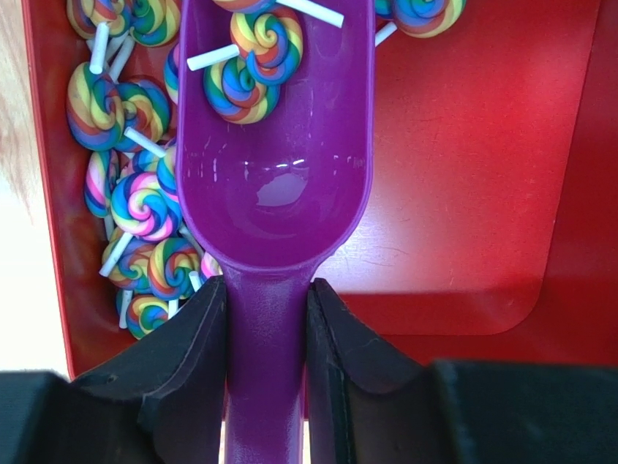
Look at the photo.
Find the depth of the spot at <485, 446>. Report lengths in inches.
1.2 in
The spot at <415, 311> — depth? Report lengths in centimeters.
23.4 cm
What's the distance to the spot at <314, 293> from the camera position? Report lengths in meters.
0.125 m
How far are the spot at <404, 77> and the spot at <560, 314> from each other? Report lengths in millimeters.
127 mm
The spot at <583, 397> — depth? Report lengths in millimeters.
34 mm
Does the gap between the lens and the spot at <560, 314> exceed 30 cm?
no
